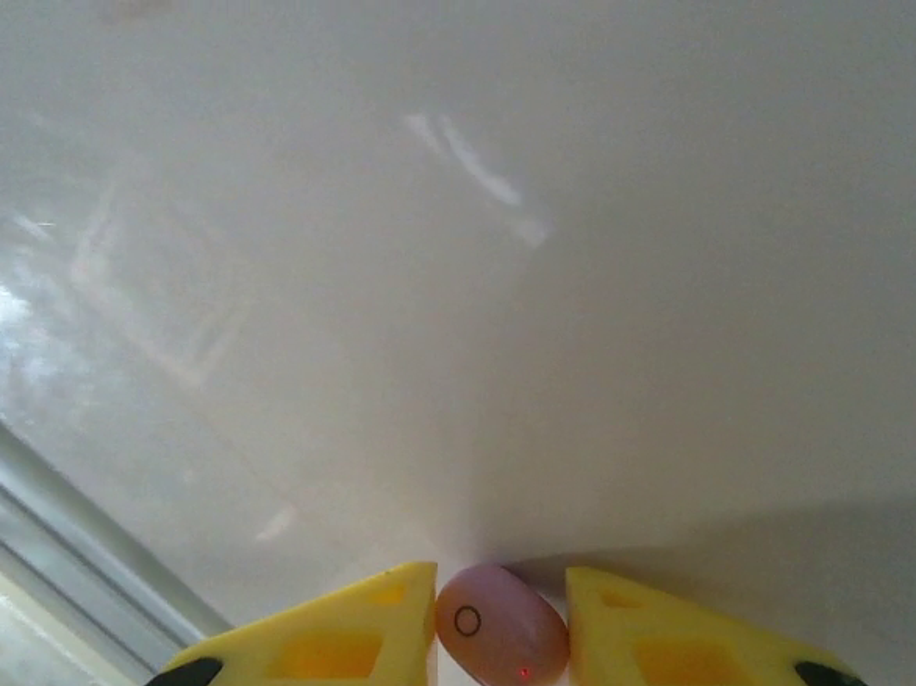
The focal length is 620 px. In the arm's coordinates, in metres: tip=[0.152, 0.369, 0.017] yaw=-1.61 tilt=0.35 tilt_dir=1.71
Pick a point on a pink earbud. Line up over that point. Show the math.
Pink earbud: pixel (502, 632)
Spot straight below the gripper: (506, 594)
Gap right in the picture ≈ 0.003 m
Gap up in the picture ≈ 0.003 m
Picture right, in the arm's axes = (cos(yaw), sin(yaw)) = (cos(-1.61), sin(-1.61)) = (-0.039, -0.999)
Picture up, in the arm's axes = (-sin(yaw), cos(yaw)) = (0.999, -0.039)
Move = gap right * picture right + gap up * picture up = 0.003 * (-0.039, -0.999) + 0.003 * (0.999, -0.039) = (0.003, -0.003) m
Goal = tip + move = (0.152, 0.369) + (0.003, -0.003) = (0.155, 0.366) m
Length of the move = sqrt(0.003^2 + (-0.003)^2) = 0.004 m
Lined up already (within 0.02 m)? 0.004 < 0.02, so yes
